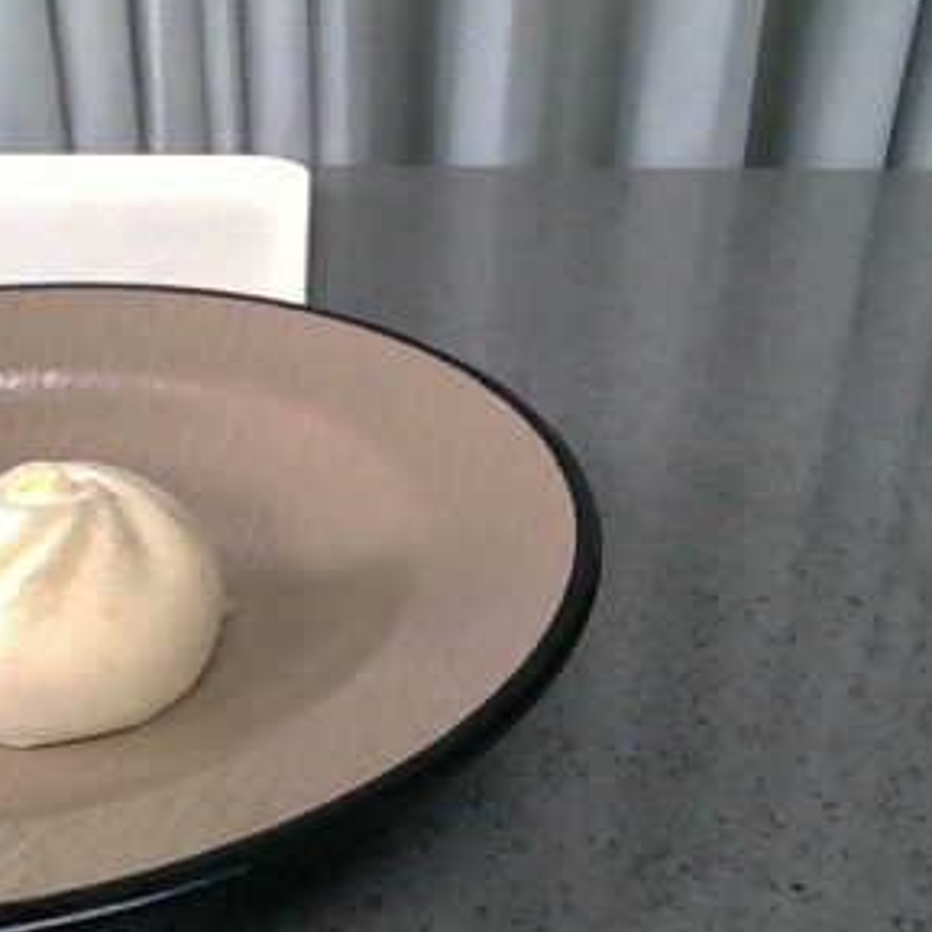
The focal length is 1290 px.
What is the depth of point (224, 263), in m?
0.51
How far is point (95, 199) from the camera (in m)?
0.58
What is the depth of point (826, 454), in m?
0.37
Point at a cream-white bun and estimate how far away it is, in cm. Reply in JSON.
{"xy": [53, 606], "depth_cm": 20.9}
